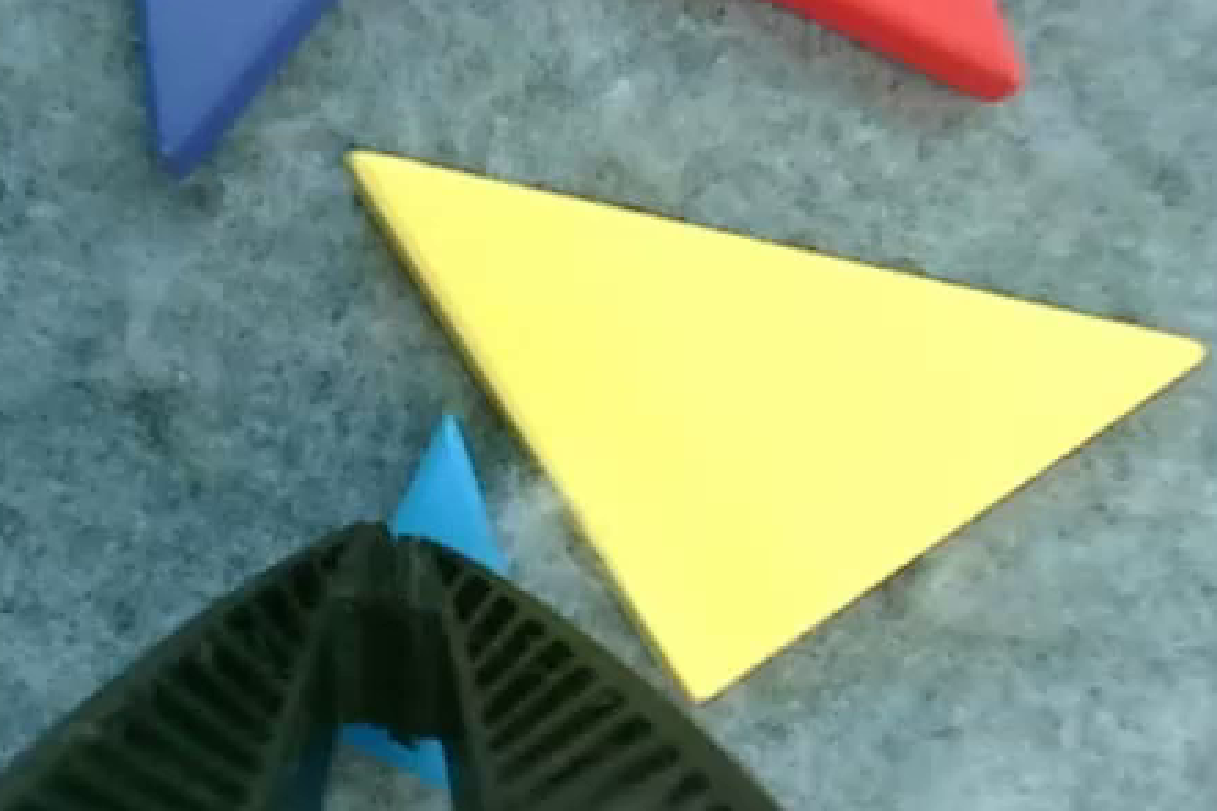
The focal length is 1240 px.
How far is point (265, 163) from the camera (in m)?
0.141
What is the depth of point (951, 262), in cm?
14.3
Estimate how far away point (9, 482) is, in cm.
13.5
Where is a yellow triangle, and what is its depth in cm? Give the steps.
Pixel: (762, 421)
Endpoints: (680, 677), (779, 245)
Apparent span = sqrt((779 - 680)^2 + (677 - 245)^2) = 443 px
Physical span: about 4.7 cm
Distance = focal length * physical span / apparent span = 1240 * 4.7 / 443 = 13.2 cm
